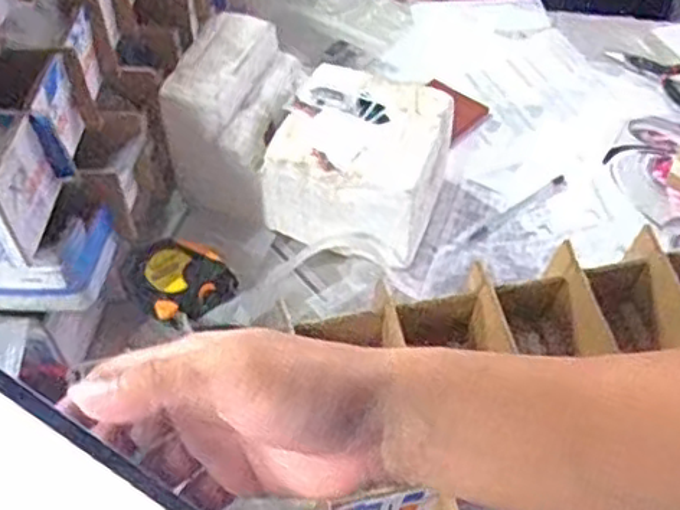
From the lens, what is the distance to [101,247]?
62.9cm

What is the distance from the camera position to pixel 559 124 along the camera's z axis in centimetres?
89.3

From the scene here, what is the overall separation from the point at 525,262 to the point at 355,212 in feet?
0.59

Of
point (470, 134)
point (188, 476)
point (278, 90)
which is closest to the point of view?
point (188, 476)

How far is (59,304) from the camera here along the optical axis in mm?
609

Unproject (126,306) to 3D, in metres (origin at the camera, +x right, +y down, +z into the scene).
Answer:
(-0.190, 0.045, 0.717)

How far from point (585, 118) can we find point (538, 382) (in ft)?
2.08

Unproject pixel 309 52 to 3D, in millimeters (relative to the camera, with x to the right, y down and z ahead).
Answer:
(-38, -249, 987)

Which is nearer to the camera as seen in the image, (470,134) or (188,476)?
(188,476)

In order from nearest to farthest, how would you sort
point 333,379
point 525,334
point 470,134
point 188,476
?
point 333,379, point 188,476, point 525,334, point 470,134

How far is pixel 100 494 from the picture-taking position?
1.006 ft

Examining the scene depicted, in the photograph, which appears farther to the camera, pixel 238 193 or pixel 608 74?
pixel 608 74

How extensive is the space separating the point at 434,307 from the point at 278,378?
0.35m

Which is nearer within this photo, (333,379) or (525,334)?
(333,379)

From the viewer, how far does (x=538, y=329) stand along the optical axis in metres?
0.67

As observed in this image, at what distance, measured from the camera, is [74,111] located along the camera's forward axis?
23.71 inches

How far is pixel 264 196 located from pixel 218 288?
0.310 ft

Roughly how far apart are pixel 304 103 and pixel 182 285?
0.20m

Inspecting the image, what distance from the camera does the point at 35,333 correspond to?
61.0 centimetres

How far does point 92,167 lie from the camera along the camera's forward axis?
625mm

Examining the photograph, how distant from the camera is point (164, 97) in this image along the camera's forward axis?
68.7cm

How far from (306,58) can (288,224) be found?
0.32 metres

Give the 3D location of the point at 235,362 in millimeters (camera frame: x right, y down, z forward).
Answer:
(-38, 39, 290)
